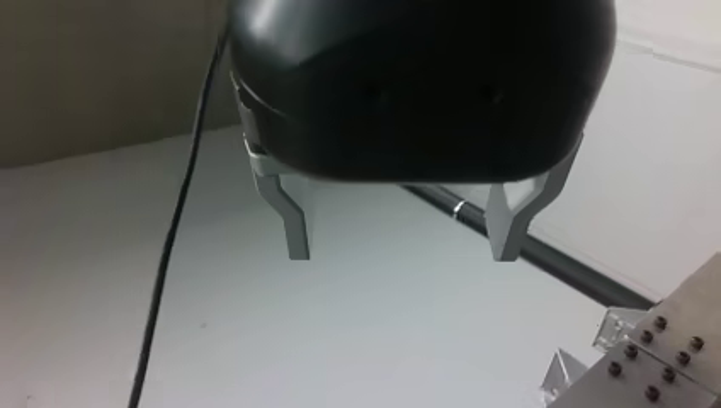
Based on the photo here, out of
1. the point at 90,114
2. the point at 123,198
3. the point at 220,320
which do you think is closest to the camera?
the point at 220,320

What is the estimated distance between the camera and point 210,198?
182.2 cm

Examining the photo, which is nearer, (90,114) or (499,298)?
(499,298)

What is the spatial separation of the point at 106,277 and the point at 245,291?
0.384 metres

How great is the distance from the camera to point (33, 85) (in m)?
1.775

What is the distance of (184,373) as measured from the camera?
45.49 inches

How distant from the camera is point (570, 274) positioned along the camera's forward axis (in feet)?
1.862

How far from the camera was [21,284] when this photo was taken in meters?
1.365

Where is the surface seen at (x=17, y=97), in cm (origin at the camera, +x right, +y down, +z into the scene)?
(-118.9, -41.8, 176.4)

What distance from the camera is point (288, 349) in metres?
1.242

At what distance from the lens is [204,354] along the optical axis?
1.208m

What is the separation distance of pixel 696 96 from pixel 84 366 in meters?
1.250

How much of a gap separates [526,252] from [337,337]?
77.4 centimetres

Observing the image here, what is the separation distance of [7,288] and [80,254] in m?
0.203

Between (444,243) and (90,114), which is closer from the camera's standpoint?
(444,243)

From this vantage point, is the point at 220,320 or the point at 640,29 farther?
the point at 220,320

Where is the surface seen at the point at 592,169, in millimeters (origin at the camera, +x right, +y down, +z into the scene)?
(306, -69, 701)

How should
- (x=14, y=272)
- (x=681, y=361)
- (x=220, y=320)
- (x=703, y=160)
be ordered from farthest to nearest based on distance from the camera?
(x=14, y=272) > (x=220, y=320) > (x=703, y=160) > (x=681, y=361)

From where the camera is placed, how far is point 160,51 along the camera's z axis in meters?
1.970

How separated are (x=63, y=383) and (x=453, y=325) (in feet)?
3.001

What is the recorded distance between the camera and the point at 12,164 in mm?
1850

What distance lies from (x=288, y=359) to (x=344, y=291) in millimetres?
290

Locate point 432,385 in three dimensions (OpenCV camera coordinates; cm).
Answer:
(15.2, 37.7, 118.2)
